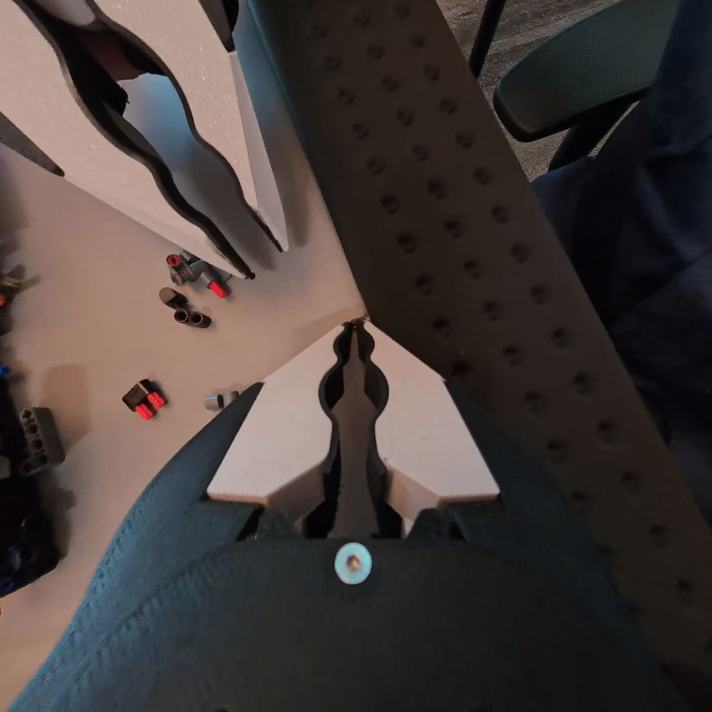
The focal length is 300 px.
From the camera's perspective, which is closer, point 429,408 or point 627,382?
point 429,408

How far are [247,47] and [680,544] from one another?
1.103ft

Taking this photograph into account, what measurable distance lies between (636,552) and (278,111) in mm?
279

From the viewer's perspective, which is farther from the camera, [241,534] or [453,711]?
[241,534]

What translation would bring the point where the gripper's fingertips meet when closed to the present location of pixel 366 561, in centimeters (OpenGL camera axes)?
(0.2, -5.0, 10.2)

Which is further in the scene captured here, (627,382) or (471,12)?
(471,12)

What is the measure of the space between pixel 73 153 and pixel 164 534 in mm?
117

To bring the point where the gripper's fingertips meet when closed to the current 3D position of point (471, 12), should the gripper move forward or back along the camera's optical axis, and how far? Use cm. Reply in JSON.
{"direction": "forward", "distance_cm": 89.4}

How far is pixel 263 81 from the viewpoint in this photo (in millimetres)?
181

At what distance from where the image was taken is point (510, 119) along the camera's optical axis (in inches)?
10.99

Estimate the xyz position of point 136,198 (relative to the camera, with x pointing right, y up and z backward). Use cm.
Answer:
(-7.6, 5.5, -10.4)

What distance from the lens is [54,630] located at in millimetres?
140

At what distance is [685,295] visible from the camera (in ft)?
0.48

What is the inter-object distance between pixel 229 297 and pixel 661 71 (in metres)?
0.24

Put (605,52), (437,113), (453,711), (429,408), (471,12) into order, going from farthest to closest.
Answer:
(471,12)
(605,52)
(437,113)
(429,408)
(453,711)

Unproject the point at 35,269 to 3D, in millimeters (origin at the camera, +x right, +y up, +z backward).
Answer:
(-180, 49, -167)

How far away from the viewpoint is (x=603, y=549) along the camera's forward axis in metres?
0.12

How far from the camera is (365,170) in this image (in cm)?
14.7

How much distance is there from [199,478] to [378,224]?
0.13 meters

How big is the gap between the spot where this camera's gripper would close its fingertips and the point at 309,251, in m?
0.05

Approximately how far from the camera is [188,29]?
0.09m

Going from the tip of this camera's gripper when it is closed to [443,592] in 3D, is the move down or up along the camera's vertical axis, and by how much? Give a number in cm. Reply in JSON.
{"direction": "down", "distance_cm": 5.2}

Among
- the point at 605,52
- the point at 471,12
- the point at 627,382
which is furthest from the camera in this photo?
the point at 471,12

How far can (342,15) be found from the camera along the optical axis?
0.16m

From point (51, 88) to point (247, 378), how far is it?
0.12 m

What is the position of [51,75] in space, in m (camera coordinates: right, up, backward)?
(-0.086, 0.079, -0.084)

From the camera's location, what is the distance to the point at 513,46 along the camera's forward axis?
102.6 cm
